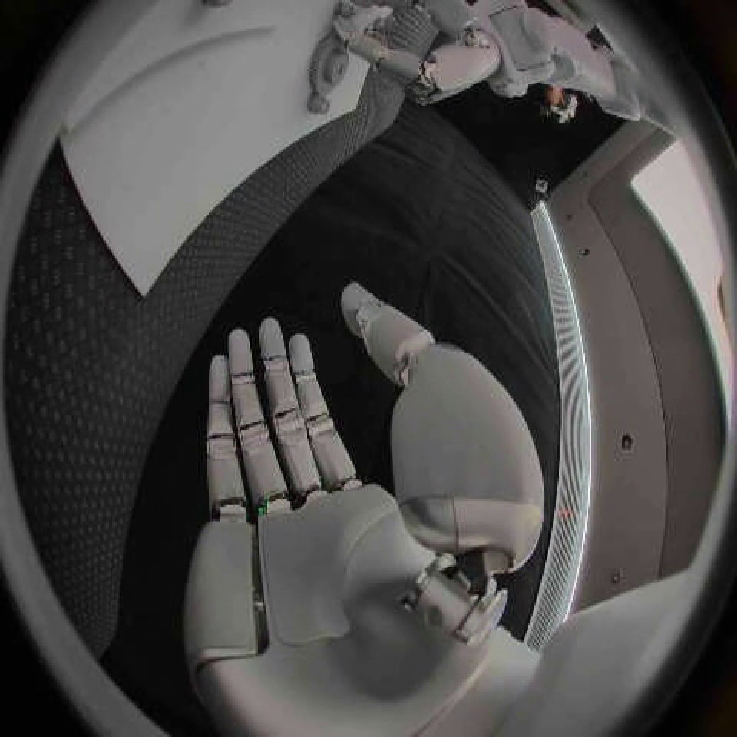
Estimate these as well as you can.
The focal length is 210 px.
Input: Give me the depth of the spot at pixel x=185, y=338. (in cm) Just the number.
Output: 17.6
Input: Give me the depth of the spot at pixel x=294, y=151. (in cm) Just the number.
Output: 19.1
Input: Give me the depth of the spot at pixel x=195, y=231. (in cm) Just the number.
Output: 12.5
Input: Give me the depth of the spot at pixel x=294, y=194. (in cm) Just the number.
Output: 26.0
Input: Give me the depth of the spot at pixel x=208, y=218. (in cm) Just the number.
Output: 13.2
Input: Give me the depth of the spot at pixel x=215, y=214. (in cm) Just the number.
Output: 13.8
